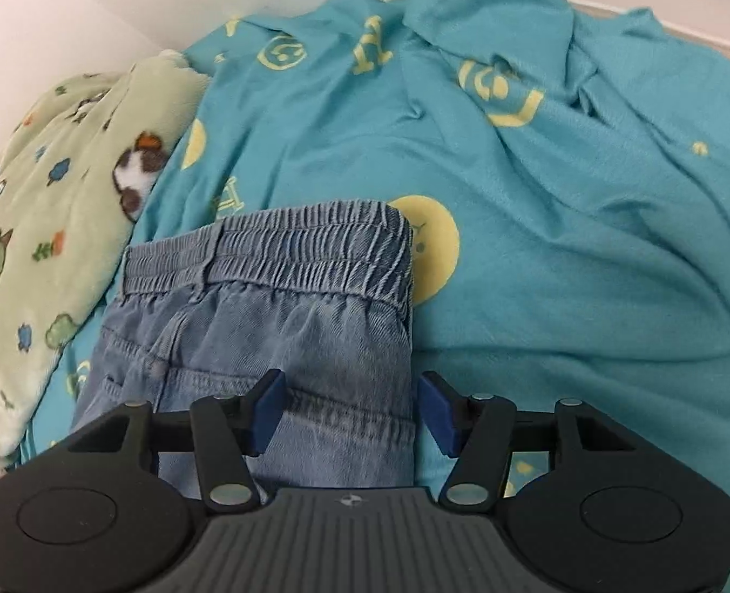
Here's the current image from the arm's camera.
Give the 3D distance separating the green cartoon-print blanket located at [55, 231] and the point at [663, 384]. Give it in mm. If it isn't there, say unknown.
670 mm
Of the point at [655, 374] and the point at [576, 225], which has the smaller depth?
The point at [655, 374]
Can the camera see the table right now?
No
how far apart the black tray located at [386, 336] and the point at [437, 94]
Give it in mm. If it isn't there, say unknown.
unknown
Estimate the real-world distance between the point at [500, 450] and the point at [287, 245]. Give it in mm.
143 mm
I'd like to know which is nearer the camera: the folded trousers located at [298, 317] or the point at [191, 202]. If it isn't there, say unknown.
The folded trousers located at [298, 317]
